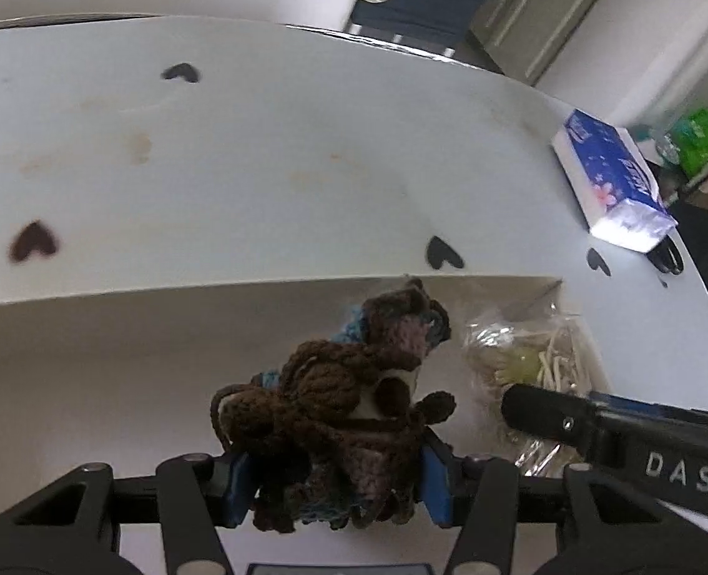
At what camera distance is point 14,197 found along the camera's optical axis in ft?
0.675

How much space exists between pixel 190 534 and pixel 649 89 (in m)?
1.938

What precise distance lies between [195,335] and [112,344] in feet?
0.118

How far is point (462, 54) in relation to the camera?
2172mm

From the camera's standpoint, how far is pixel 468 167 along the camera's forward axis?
0.350 meters

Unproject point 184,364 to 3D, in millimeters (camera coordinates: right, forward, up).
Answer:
(-72, 188, -32)

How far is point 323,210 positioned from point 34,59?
264 millimetres

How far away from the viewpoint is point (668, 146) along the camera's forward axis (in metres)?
1.456

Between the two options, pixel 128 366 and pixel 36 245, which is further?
pixel 36 245

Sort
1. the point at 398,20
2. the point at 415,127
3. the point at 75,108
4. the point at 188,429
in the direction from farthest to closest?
1. the point at 398,20
2. the point at 415,127
3. the point at 75,108
4. the point at 188,429

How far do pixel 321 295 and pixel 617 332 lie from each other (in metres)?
0.249

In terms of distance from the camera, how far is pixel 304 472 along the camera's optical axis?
117mm

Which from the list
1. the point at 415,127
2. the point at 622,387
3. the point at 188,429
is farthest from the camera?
the point at 415,127

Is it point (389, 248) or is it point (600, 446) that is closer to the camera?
point (600, 446)

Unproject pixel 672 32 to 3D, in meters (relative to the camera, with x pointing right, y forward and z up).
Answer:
(1.136, 1.186, 0.941)

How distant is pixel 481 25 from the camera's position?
220.0 cm

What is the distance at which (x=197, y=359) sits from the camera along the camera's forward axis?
0.191m

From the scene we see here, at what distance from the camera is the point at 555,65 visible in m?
1.754

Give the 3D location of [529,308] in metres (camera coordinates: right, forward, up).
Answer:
(0.093, 0.235, -0.010)

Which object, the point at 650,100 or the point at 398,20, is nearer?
the point at 398,20

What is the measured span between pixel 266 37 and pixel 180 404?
1.057 ft

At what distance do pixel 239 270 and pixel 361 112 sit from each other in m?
0.178

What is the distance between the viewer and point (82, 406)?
160 millimetres
